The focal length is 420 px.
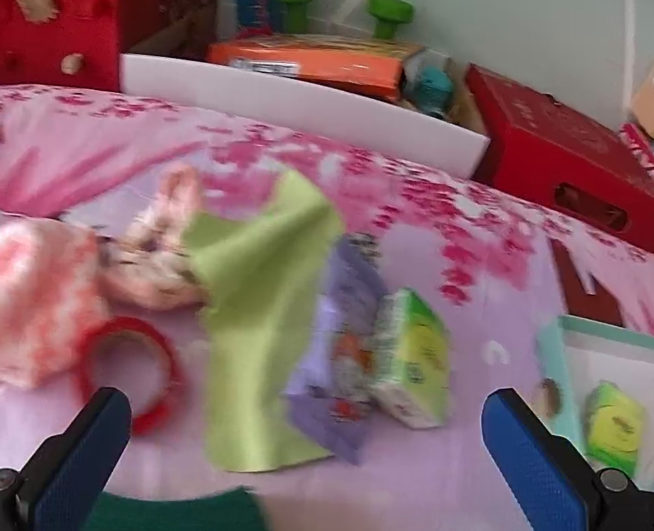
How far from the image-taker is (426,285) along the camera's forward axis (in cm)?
29.0

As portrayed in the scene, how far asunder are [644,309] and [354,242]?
1.091 feet

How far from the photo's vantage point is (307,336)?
0.204 meters

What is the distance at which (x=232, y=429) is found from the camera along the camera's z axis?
18.7 cm

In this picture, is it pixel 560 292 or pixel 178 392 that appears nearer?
pixel 178 392

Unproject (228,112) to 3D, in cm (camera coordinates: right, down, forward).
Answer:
(-10.4, -16.4, 41.4)

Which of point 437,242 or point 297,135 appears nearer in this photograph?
point 437,242

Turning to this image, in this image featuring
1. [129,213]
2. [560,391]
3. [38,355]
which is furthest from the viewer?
[129,213]

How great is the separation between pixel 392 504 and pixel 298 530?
49 millimetres

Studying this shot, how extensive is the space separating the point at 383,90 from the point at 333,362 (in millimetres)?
319

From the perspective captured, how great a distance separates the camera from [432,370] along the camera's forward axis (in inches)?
8.26

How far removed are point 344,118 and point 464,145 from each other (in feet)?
0.429

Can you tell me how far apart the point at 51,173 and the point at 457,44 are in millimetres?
635

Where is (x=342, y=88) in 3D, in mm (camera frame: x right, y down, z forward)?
(18, -188, 416)

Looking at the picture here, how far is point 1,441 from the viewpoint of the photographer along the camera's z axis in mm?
144

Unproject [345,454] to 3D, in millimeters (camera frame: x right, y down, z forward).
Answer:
(10, 92, 188)

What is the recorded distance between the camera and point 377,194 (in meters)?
0.350

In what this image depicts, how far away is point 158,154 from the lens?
320mm

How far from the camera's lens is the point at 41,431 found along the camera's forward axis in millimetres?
156

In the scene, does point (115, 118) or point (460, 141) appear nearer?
point (115, 118)

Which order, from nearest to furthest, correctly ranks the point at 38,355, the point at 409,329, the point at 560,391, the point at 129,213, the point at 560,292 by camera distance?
the point at 38,355, the point at 409,329, the point at 560,391, the point at 129,213, the point at 560,292

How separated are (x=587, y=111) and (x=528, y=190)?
1.177 ft

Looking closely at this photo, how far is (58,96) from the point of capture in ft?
1.163
